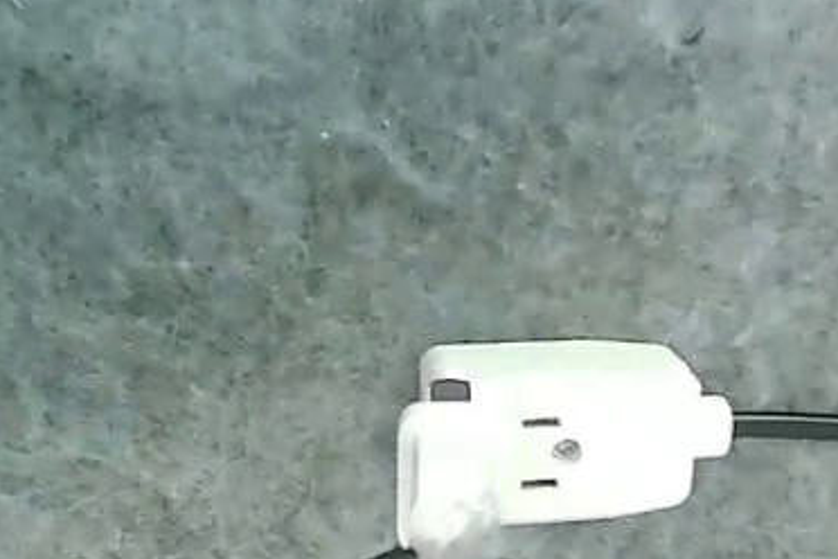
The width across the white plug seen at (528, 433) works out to three centimetres.
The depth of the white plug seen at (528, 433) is eighteen centimetres.
